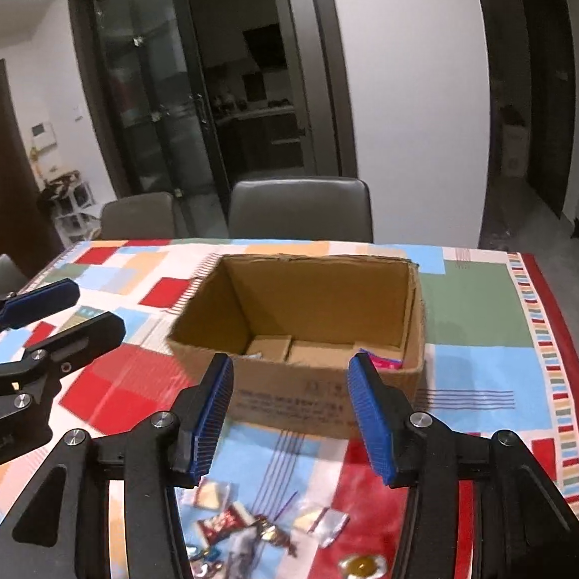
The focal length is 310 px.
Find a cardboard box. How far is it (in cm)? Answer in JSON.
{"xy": [290, 320], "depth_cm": 41.4}
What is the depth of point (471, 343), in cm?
38.0
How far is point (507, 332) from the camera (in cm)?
37.8
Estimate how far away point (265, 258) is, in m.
0.362
